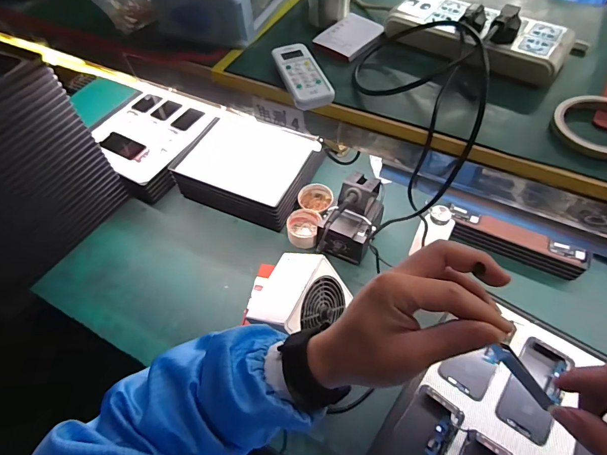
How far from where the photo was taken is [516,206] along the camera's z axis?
45.0 centimetres

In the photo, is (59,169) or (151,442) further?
(59,169)

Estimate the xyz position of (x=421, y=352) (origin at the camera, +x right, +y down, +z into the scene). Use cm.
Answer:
(7.6, 8.1, 23.8)

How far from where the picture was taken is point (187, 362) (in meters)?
0.323

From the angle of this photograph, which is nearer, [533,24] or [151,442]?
[151,442]

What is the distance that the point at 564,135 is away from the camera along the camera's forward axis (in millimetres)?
409

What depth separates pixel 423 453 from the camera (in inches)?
20.06

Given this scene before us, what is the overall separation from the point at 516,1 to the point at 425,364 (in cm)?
62.6

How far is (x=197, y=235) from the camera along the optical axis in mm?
939

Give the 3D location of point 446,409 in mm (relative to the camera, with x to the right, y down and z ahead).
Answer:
(206, 264, 534)

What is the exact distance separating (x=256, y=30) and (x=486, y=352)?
2.028 feet

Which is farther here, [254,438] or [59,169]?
[59,169]

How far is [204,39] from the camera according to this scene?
1.825ft

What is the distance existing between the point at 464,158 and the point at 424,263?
0.202 metres

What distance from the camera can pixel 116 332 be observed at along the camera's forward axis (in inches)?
31.82

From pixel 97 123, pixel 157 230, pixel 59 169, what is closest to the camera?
pixel 59 169

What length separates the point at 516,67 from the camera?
0.458m

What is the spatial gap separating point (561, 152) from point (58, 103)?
0.873m

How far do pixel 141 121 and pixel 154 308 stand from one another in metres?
0.572

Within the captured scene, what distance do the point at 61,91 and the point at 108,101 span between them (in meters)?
0.435

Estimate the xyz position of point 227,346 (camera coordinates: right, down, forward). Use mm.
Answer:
(-62, 98, 303)

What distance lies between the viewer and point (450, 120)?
502mm

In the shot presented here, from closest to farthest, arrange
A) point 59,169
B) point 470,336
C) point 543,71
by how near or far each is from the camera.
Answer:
1. point 470,336
2. point 543,71
3. point 59,169
